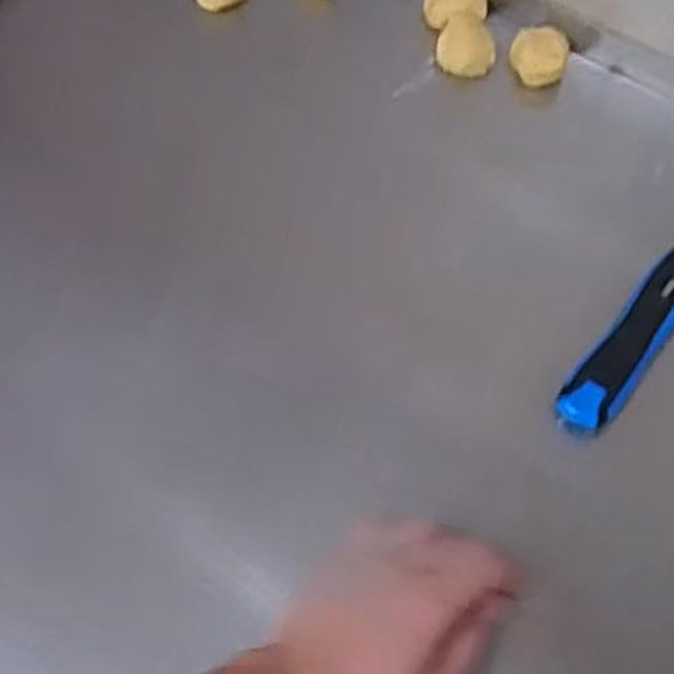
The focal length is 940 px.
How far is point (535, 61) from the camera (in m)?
0.697
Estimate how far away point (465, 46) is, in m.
0.708
